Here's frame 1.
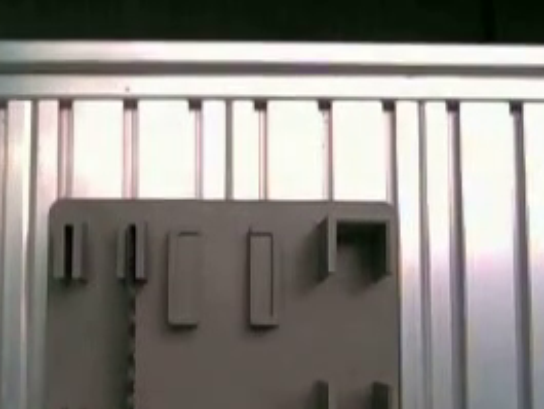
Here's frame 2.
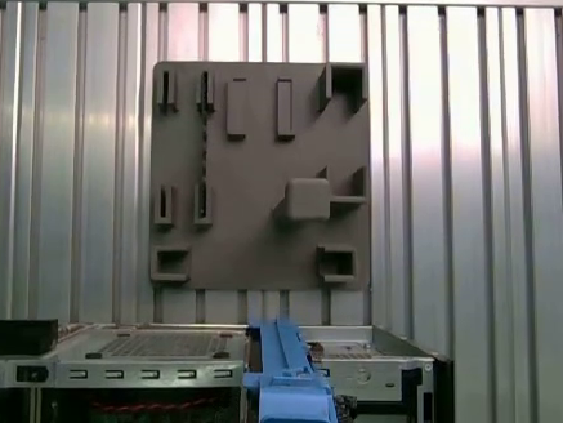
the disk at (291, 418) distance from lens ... 0.12 m.
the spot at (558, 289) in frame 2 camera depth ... 0.50 m.
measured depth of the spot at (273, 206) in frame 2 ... 0.48 m.
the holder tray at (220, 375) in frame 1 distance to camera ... 0.47 m.
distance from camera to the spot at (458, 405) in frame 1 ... 0.48 m.
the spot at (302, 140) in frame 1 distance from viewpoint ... 0.50 m.
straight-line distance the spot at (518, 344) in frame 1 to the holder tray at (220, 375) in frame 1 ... 0.18 m.
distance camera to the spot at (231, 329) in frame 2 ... 0.45 m.
